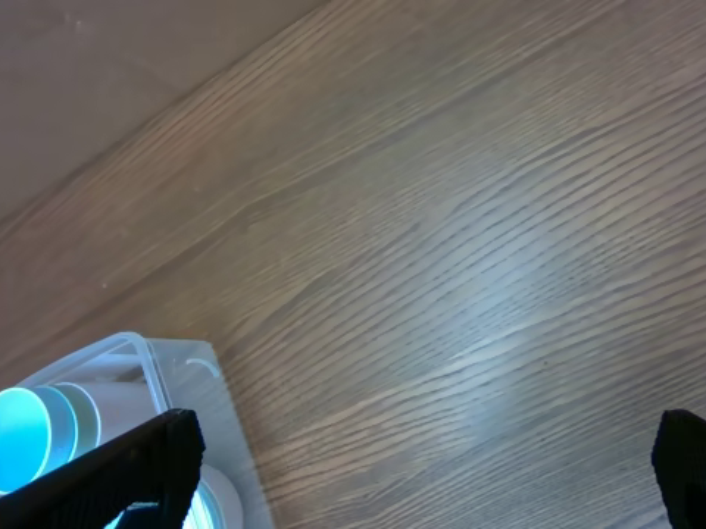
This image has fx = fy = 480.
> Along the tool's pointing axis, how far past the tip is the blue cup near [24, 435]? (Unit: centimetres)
~20.0 cm
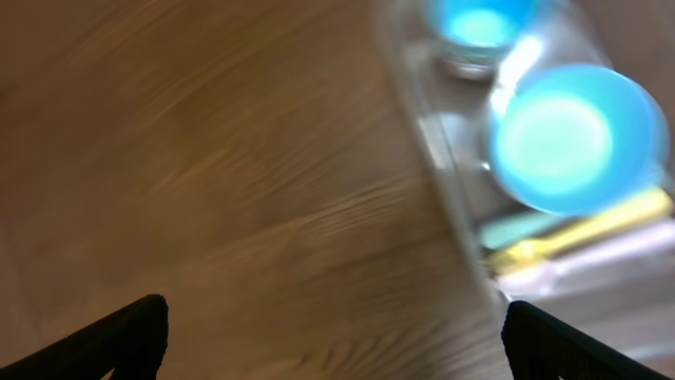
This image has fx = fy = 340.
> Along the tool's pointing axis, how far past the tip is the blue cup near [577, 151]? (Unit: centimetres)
~22.1 cm
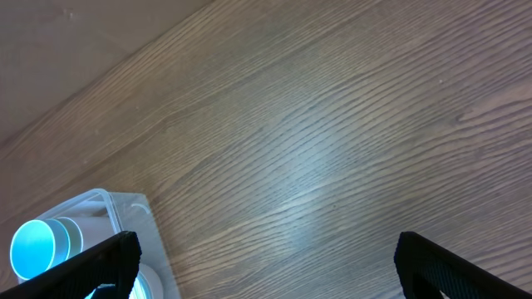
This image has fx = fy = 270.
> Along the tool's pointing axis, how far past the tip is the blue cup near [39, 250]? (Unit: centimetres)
~19.8 cm
